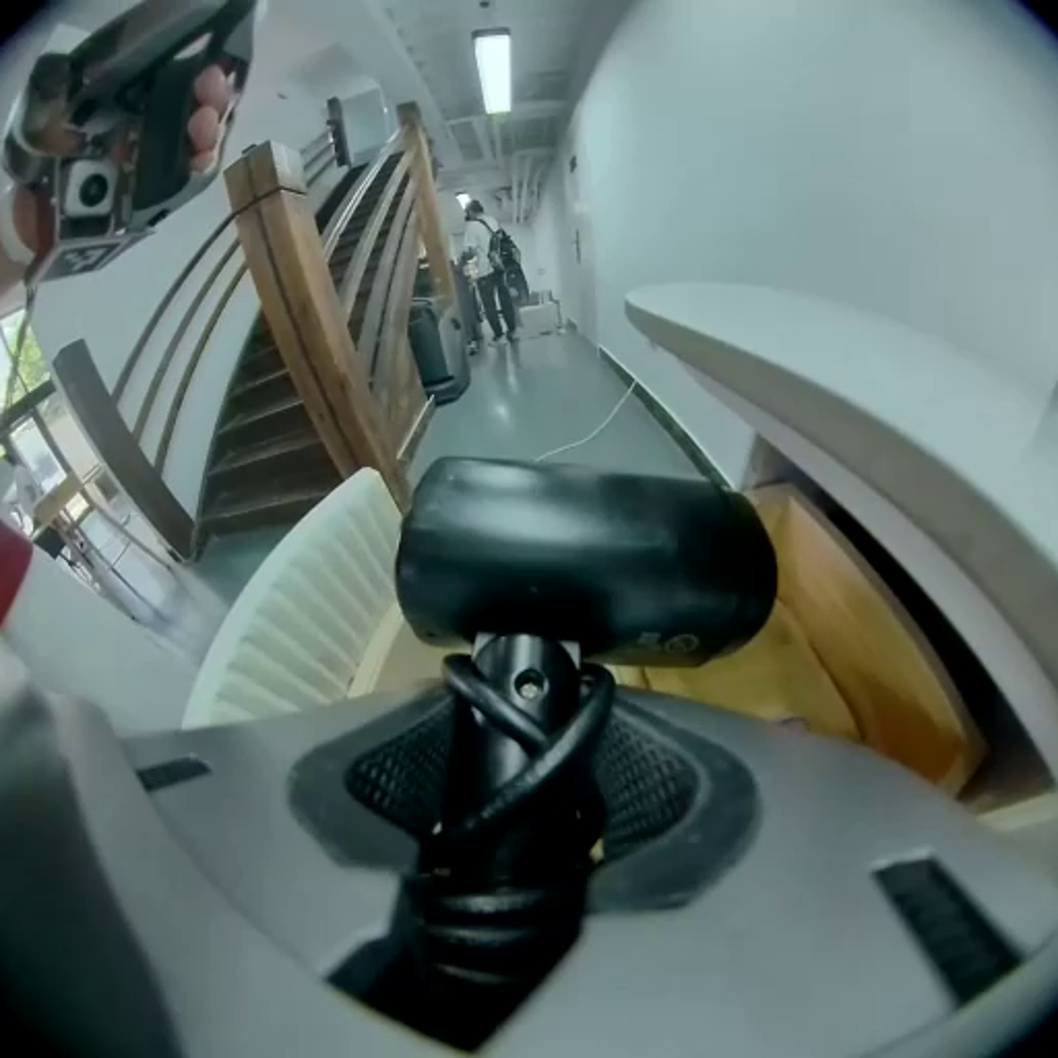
1. In this picture, how far from the camera is the black hair dryer near 587,556?
About 8.7 cm.
2. need width of the black hair dryer near 587,556
About 5.8 cm.
